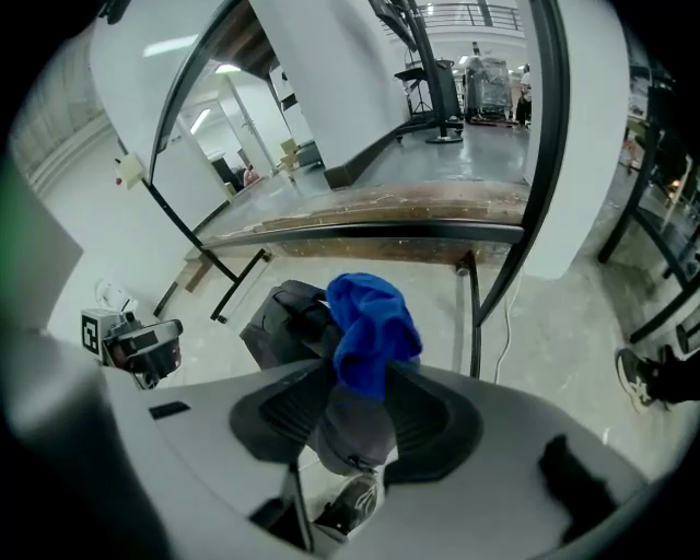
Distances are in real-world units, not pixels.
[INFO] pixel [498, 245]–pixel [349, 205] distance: 23 inches
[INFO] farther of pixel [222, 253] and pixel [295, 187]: Pixel [222, 253]
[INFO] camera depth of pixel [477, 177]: 19 inches
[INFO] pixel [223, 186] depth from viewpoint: 87 inches
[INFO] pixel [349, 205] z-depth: 24 inches
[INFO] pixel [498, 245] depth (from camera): 19 inches
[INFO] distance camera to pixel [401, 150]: 38 inches
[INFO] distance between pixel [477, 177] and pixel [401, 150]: 28 inches
